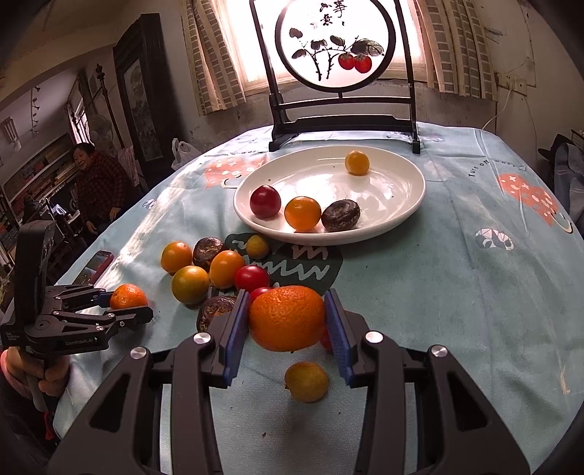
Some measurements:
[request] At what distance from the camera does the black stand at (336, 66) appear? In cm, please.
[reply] The depth is 39.9 cm.
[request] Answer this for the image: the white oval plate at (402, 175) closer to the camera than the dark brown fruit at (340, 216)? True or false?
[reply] false
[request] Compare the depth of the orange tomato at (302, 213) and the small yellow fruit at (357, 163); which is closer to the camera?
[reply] Closer: the orange tomato
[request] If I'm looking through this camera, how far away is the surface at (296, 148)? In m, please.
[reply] 0.488 m.
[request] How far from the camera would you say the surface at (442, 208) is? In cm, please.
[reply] Roughly 23.4 cm from the viewpoint.
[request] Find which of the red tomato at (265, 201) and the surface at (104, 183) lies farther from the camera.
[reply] That's the surface at (104, 183).
